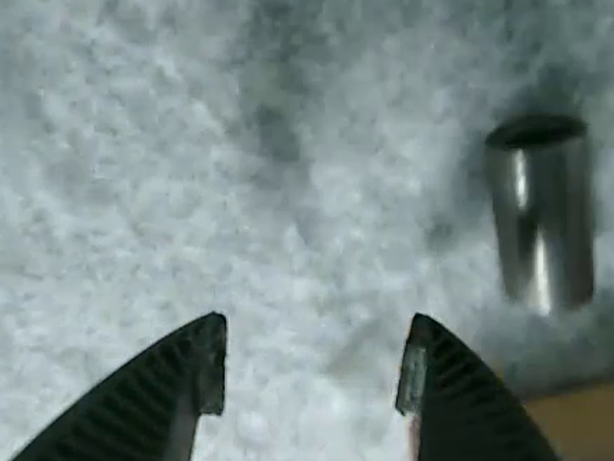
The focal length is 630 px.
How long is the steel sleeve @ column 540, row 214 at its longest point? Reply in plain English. It's 4.1 cm long.
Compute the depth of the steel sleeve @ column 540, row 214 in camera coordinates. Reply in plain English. The camera is 12.0 cm from the steel sleeve @ column 540, row 214.
